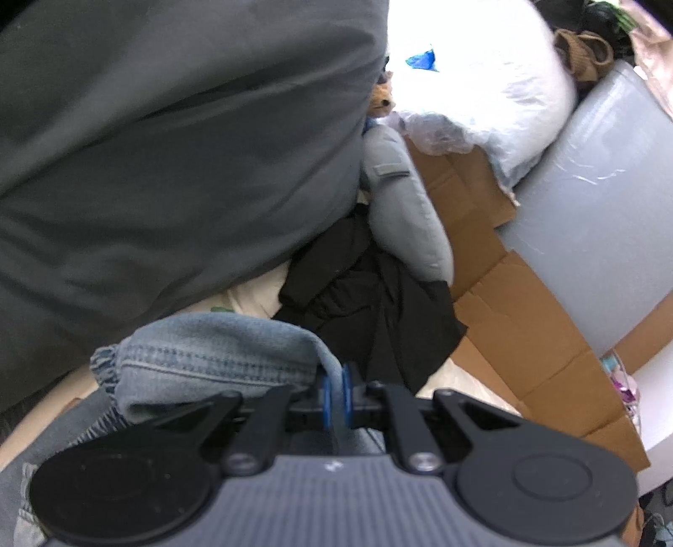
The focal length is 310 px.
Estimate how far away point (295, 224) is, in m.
0.334
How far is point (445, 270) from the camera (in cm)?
41.1
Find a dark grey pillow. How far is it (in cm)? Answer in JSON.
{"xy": [168, 146], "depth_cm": 17.9}
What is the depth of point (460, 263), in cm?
62.9
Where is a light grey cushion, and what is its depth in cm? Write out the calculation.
Location: (403, 210)
Opposite edges: (369, 225), (429, 198)
Size in the image = sqrt((429 - 369)**2 + (225 - 198)**2) = 66 px
Physical size ~ 8.8 cm
Distance = focal length * physical size / size in the image = 310 * 8.8 / 66 = 41.3 cm
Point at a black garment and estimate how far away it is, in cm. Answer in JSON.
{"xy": [370, 302], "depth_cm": 39.0}
